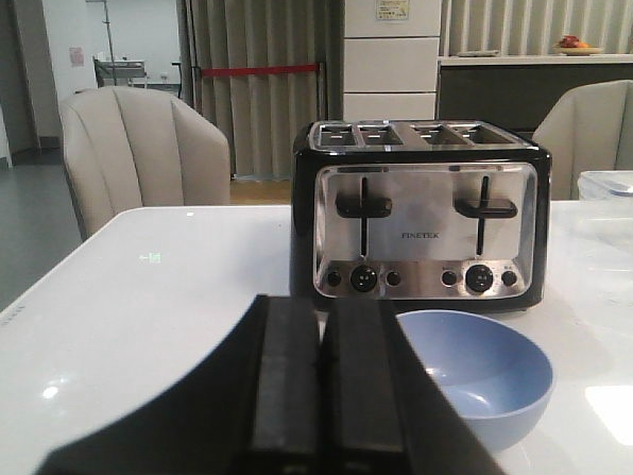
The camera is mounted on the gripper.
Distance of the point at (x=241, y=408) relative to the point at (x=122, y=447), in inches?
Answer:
0.7 in.
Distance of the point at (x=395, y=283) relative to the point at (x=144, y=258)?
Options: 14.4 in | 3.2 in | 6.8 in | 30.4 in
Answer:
14.4 in
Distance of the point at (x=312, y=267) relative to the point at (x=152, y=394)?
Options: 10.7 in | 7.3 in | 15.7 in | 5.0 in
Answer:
7.3 in
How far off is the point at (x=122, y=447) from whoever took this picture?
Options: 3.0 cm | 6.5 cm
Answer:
6.5 cm
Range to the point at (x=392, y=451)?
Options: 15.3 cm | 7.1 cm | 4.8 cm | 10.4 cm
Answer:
7.1 cm
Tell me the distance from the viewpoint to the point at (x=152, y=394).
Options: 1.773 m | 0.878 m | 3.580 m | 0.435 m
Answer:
0.435 m
